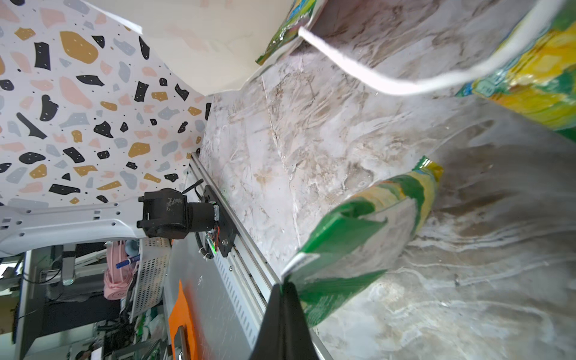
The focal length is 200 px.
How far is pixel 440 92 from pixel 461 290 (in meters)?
0.149

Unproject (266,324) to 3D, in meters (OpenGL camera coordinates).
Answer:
(-0.006, -0.046, -0.068)

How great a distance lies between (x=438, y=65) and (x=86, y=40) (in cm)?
71.1

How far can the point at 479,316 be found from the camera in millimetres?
141

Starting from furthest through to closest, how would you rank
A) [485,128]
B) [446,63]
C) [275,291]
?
[446,63]
[485,128]
[275,291]

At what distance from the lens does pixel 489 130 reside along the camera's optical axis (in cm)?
14.7

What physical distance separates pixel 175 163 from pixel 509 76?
766 millimetres

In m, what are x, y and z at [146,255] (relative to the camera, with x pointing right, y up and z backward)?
(-0.485, -0.252, -0.709)

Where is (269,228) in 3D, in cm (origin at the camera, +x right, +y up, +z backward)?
(-2.4, -7.8, -33.4)

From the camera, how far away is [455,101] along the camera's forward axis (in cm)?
16.4

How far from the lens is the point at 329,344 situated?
0.227 m

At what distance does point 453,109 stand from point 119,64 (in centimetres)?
71.1

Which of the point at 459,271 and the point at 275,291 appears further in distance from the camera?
the point at 459,271

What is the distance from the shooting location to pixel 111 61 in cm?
51.4

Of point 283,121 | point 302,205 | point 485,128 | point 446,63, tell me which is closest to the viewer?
point 485,128

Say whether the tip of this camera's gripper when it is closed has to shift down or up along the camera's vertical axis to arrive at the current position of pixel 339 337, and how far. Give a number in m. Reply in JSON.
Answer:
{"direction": "down", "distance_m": 0.112}

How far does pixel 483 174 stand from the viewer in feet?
0.483

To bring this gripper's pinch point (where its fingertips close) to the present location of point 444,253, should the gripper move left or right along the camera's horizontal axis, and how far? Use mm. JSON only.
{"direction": "right", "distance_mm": 129}

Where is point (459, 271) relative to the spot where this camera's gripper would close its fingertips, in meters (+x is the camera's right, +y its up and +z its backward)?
(0.134, -0.016, -0.058)

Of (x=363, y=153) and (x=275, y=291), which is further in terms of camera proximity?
(x=363, y=153)

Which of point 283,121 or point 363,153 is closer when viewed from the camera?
point 363,153

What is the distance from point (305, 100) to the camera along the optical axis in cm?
29.8

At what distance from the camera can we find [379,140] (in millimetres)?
208

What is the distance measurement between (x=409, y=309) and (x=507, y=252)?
0.082 metres

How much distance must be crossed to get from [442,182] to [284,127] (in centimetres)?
22.6

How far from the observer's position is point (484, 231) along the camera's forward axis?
14.4 centimetres

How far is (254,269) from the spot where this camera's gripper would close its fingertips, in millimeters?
285
